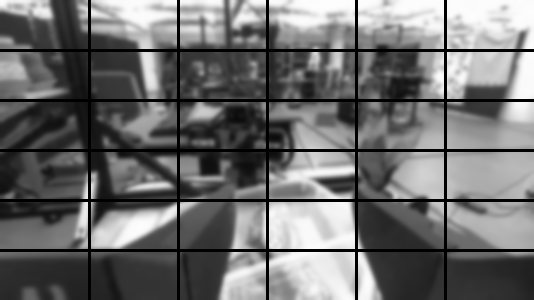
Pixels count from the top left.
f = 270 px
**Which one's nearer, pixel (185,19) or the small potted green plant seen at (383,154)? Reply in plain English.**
The small potted green plant seen at (383,154).

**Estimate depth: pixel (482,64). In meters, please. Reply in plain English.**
The depth is 5.42 m.

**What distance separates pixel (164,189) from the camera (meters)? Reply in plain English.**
Approximately 0.76 m.

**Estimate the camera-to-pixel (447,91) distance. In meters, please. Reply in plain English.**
Roughly 5.73 m from the viewpoint.

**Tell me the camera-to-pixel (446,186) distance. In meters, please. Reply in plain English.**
The camera is 2.83 m from pixel (446,186).

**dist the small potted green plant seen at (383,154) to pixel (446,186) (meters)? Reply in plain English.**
Estimated: 2.81 m.

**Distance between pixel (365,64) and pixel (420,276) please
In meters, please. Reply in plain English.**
They're about 6.37 m apart.

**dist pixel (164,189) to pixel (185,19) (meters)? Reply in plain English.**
They're about 4.99 m apart.

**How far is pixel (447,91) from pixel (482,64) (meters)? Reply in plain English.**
0.77 m

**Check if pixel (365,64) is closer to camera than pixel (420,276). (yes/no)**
No.

